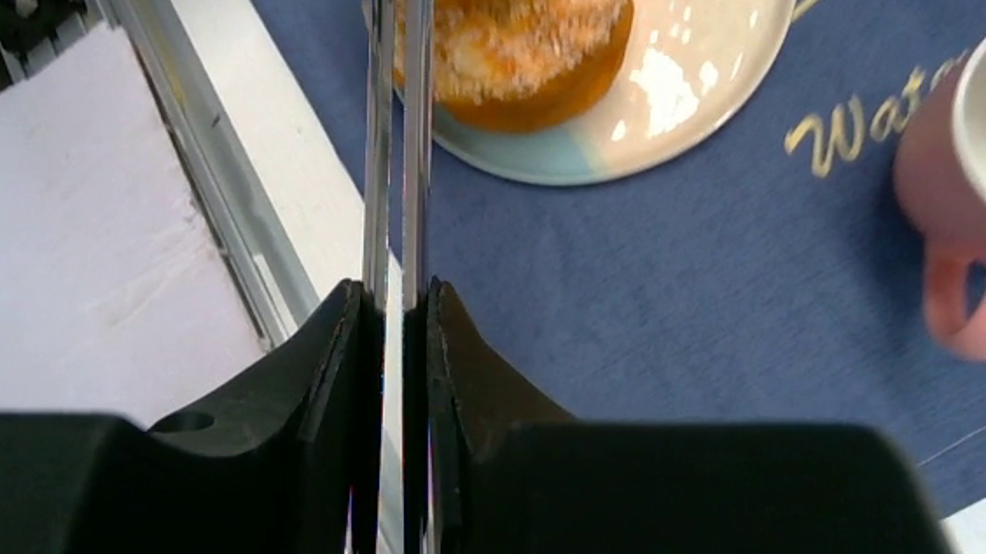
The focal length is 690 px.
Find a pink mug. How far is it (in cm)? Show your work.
Location: (941, 152)
Edge pixels: (939, 81), (939, 341)
Size in the image = 341 − 81 = 260 px
True size ≈ 8.7 cm
Depth = focal length × true size / size in the image = 690 × 8.7 / 260 = 23.1 cm
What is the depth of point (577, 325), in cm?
32.8
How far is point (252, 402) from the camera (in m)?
0.082
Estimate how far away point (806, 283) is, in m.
0.297
